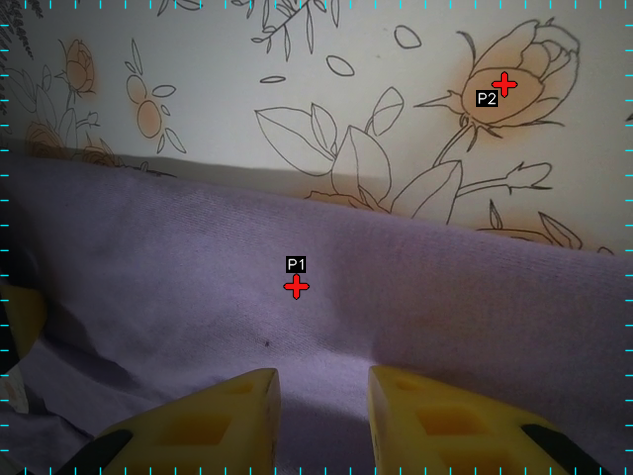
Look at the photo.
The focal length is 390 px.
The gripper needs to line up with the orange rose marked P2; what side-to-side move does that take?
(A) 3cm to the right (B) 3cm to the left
(A)
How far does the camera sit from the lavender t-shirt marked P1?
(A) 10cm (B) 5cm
(A)
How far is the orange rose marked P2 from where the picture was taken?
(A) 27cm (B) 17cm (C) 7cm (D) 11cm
(C)
